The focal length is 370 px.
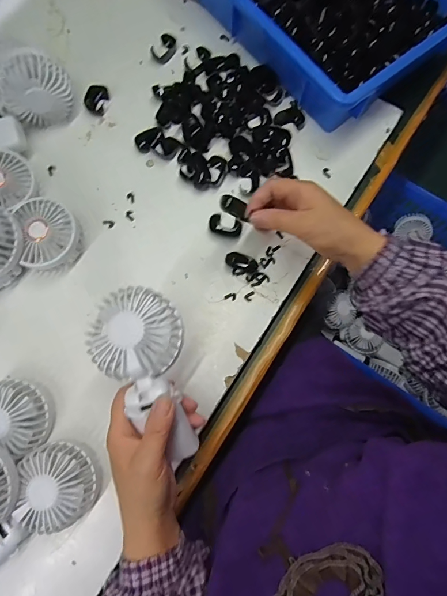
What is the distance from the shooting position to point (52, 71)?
464 millimetres

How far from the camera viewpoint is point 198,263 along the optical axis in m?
0.48

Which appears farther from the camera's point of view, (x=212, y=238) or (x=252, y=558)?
(x=212, y=238)

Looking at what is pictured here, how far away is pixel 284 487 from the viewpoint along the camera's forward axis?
0.38m

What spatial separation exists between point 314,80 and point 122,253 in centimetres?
32.5

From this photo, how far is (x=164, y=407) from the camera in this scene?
1.009 ft

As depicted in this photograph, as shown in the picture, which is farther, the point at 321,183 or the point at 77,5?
the point at 77,5

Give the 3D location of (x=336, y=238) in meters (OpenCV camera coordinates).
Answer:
(0.114, -0.060, 0.372)

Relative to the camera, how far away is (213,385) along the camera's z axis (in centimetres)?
44.7

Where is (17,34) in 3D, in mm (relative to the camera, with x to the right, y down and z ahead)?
(-318, -407, 568)

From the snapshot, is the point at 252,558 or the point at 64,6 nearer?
the point at 252,558

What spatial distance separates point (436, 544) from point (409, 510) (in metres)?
0.03

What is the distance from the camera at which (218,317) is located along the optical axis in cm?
46.3

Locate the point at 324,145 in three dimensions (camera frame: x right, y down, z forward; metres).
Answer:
(0.142, -0.215, 0.519)

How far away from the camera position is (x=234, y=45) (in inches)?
21.98

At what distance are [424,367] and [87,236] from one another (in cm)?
43.1

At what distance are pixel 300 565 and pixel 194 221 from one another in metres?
0.38

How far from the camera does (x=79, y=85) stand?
54.4 centimetres

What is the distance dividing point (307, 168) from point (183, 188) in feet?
0.58

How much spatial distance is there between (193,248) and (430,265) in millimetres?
272

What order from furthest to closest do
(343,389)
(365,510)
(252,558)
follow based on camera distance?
(343,389), (252,558), (365,510)

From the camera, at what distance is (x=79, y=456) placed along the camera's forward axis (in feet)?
1.33

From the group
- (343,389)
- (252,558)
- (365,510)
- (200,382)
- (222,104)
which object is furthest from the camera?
(343,389)
